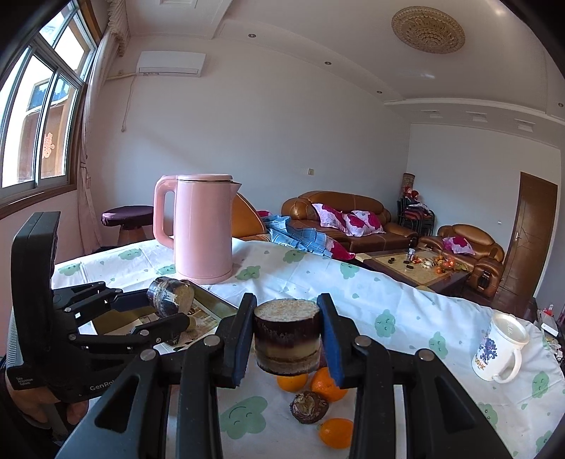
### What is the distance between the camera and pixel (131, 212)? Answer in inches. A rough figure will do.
67 inches

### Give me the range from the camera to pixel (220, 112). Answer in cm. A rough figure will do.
213 centimetres

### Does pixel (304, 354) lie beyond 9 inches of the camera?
no

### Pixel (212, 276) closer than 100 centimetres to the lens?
yes

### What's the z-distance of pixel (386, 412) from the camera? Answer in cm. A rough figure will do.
4 centimetres

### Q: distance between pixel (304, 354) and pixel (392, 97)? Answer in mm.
4352 millimetres

